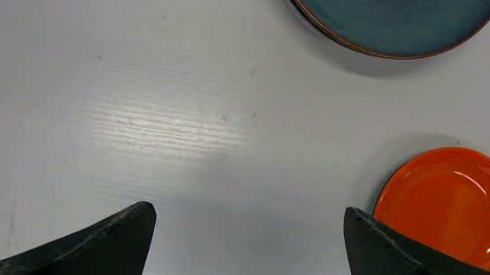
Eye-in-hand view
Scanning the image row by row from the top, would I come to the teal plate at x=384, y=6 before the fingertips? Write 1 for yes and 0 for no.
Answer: 1
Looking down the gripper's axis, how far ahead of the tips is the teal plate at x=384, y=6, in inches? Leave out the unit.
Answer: 8.6
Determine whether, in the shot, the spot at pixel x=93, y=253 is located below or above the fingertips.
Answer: below
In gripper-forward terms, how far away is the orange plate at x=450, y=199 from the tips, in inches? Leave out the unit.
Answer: 4.6
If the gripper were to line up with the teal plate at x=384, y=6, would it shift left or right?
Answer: right
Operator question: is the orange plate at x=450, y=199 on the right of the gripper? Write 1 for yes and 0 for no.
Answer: 1
